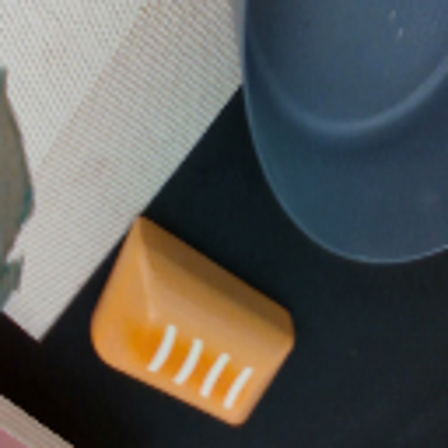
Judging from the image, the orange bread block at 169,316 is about 8.0 centimetres long.
